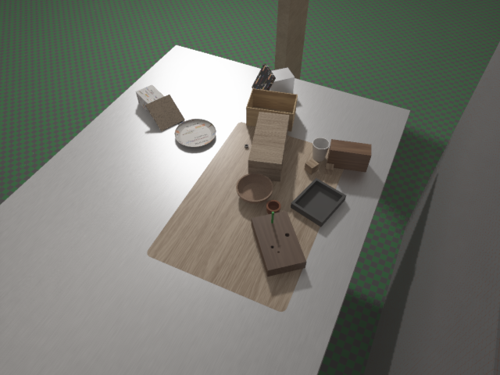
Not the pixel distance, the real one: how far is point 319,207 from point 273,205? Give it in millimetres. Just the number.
132
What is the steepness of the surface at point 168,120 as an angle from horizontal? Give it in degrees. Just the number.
33
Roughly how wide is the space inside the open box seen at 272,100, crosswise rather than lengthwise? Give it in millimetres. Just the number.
101
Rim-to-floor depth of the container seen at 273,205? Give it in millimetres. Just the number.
19
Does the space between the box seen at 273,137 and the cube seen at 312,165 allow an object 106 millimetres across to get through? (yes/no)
no
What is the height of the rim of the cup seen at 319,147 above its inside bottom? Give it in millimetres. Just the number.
55
